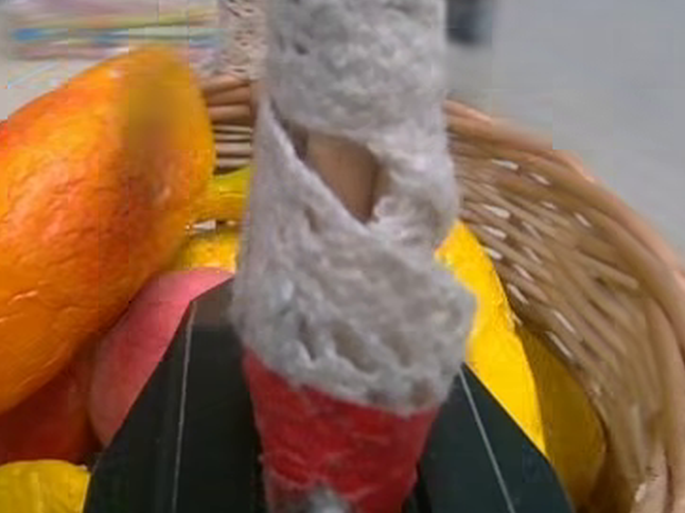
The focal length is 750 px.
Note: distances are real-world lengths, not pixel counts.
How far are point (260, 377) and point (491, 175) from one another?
0.18m

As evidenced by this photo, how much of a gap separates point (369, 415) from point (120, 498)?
2.0 centimetres

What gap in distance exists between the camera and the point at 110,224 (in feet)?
0.52

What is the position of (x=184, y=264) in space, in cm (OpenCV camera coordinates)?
(-3.9, 0.2, 18.0)

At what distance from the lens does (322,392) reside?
56 millimetres

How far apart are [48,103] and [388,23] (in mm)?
132

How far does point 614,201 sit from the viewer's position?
0.21m

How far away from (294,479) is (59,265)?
111mm

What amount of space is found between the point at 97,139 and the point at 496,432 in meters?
0.12

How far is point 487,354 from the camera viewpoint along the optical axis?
0.521ft

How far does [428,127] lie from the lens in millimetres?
58

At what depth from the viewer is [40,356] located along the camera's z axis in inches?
6.22

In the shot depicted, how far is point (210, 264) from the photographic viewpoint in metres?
0.18

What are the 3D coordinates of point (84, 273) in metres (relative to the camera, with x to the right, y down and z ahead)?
(-0.056, 0.004, 0.157)

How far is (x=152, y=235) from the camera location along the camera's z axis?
0.17 metres

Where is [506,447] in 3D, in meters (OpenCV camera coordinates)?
(0.014, 0.017, 0.069)

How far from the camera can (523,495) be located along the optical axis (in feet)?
0.21
